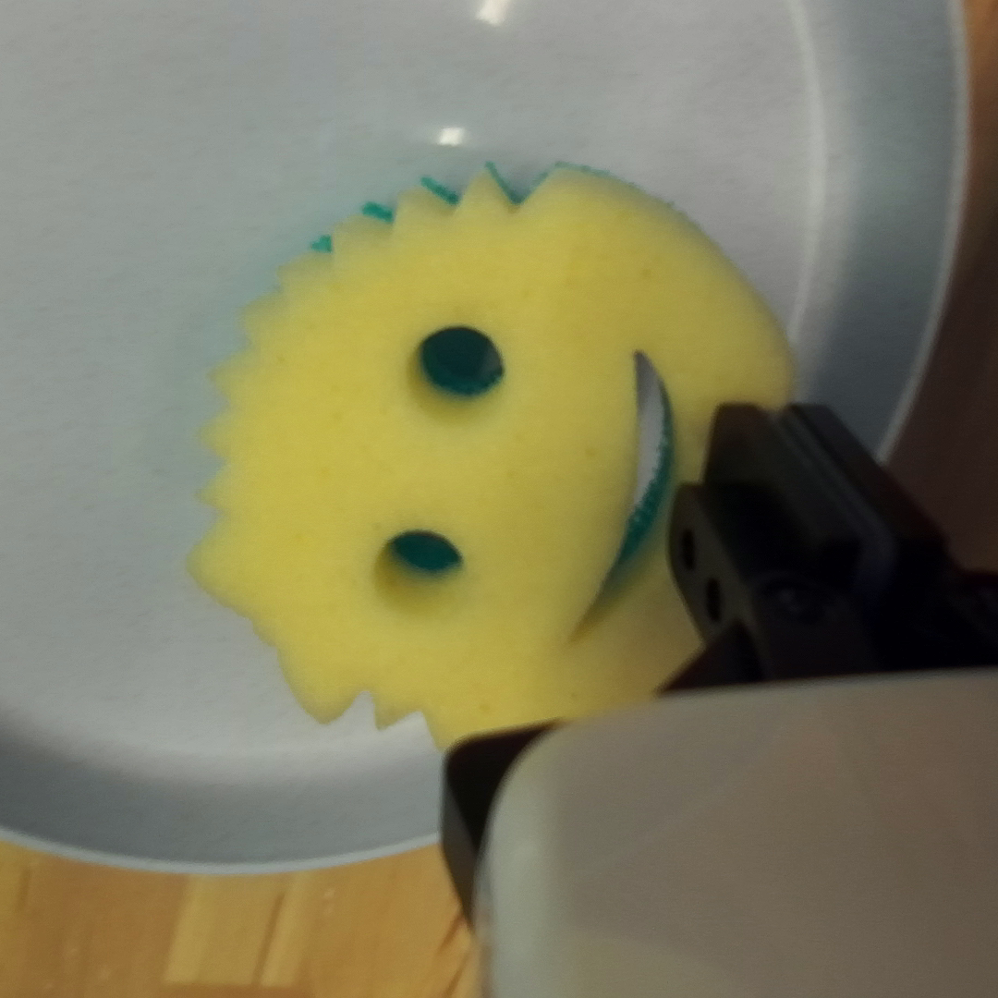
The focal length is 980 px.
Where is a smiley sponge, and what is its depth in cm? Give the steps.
Pixel: (428, 553)
Edges: (377, 720), (581, 170)
Size in pixels = √((581 − 377)² + (720 − 170)²) = 587 px
True size ≈ 9.8 cm
Distance from the camera = focal length × true size / size in pixels = 980 × 9.8 / 587 = 16.4 cm
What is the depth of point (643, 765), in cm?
7.3
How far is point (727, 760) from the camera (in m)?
0.073
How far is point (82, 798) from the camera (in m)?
0.214
